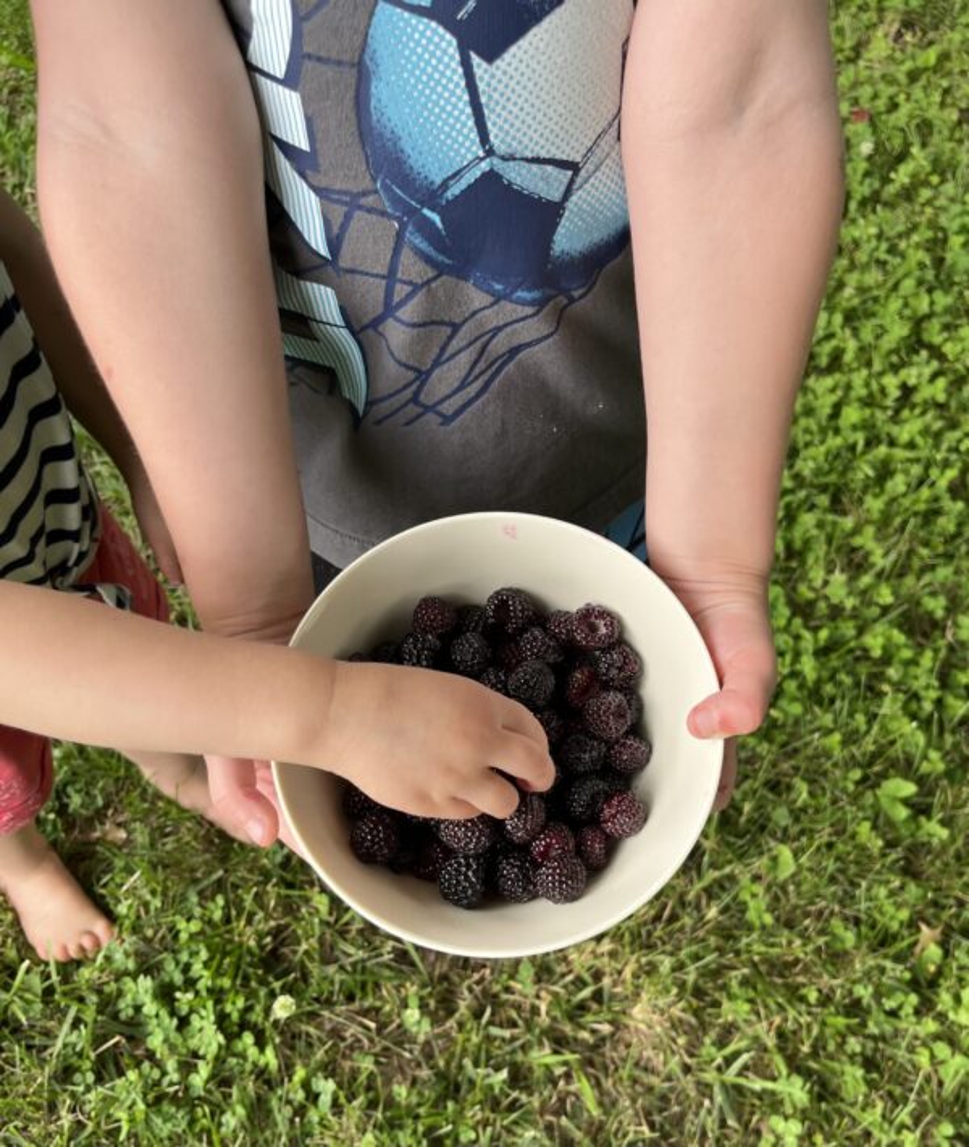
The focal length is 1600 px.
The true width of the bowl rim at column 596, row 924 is 15.1 centimeters.
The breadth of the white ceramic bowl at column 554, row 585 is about 15.6 centimeters.
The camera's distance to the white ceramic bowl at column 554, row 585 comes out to 60.0 centimeters.
